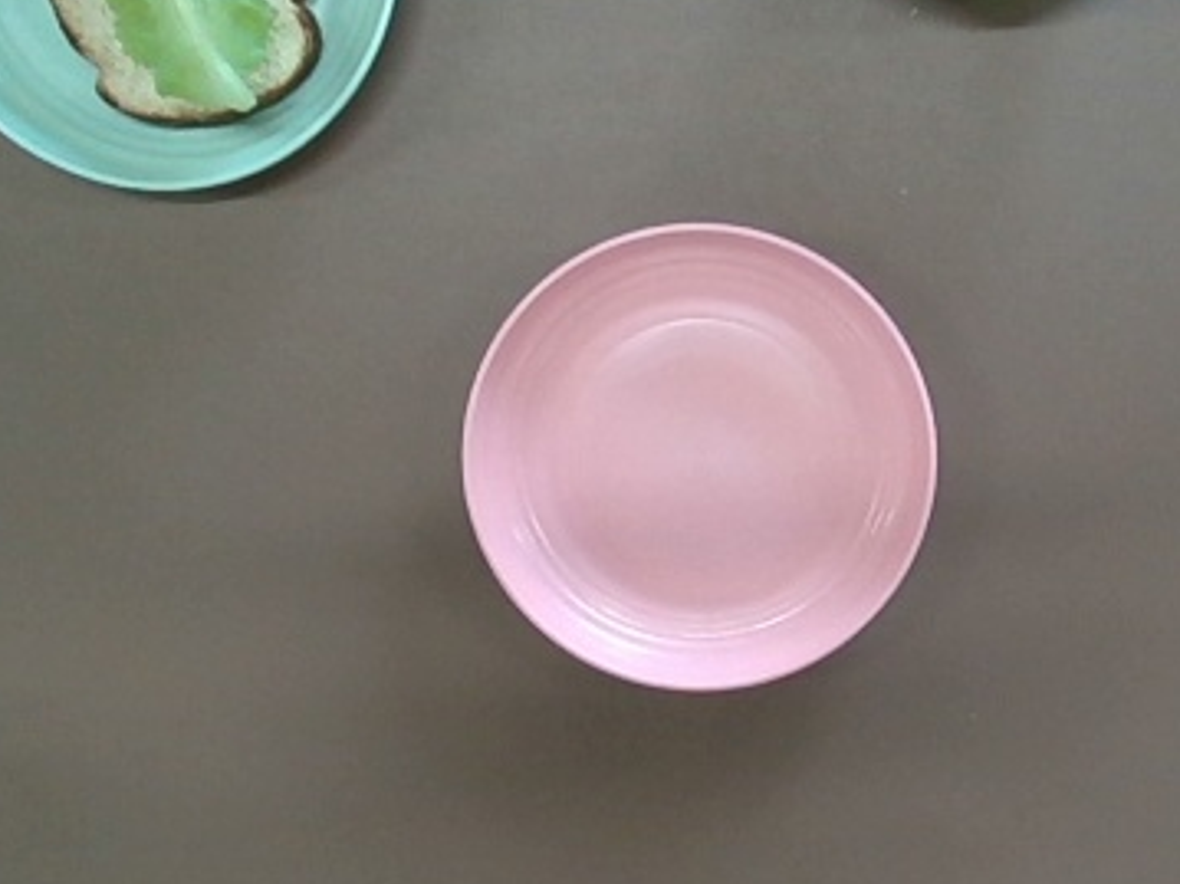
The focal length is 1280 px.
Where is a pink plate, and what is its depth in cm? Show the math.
Pixel: (701, 442)
Endpoints: (465, 456), (935, 456)
Span in the image = 935 − 465 = 470 px
True span ≈ 19.5 cm
Depth = focal length × true span ÷ span in the image = 1280 × 19.5 ÷ 470 = 53.1 cm
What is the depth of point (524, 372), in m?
0.534
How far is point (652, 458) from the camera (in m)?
0.551
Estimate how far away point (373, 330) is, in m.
0.544
